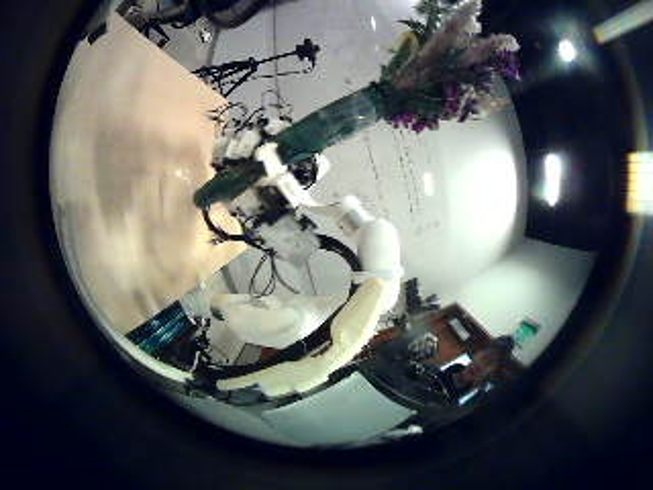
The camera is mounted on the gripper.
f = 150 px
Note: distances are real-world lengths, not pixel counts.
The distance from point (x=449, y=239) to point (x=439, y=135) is 89.0 cm.
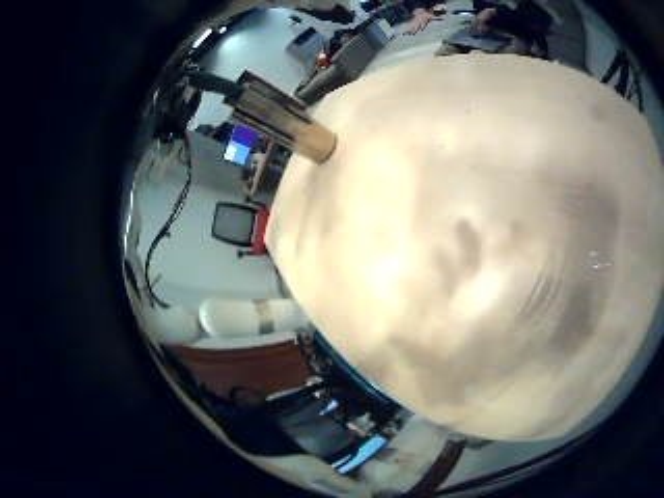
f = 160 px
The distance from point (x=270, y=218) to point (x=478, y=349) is 80.4 cm.
